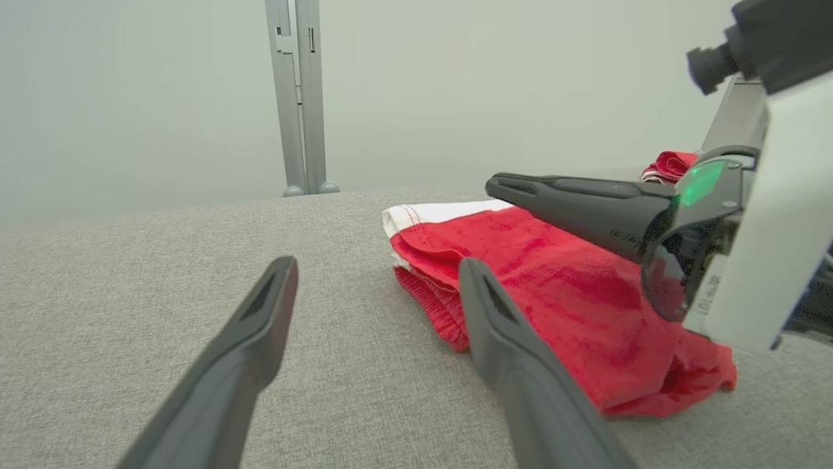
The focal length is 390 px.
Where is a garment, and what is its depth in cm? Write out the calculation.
Position in the image: (576, 294)
Edge pixels: (389, 239), (736, 382)
Apparent size = sqrt((736 - 389)**2 + (382 - 239)**2) = 375 px
Real size ~ 20.7 cm
Depth = focal length * real size / apparent size = 390 * 20.7 / 375 = 21.5 cm
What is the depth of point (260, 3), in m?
0.575
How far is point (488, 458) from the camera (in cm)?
17.8
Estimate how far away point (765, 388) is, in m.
0.210
